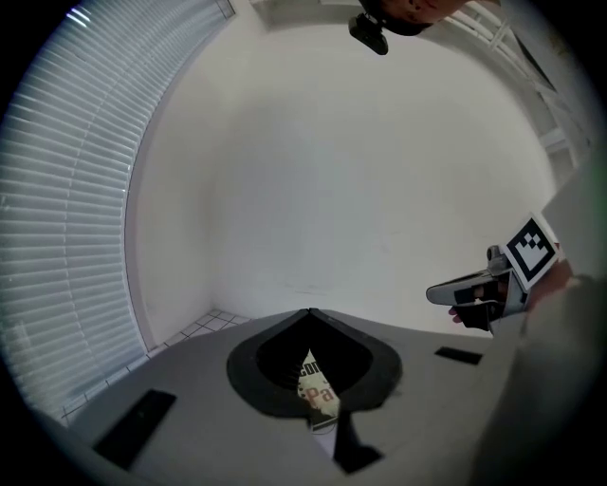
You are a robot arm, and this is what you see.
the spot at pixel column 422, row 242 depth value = 39.3cm
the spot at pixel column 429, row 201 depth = 38.8cm
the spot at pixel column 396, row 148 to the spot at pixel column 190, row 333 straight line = 91.6cm
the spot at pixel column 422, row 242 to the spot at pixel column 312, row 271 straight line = 37.7cm
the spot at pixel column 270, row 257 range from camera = 46.0cm
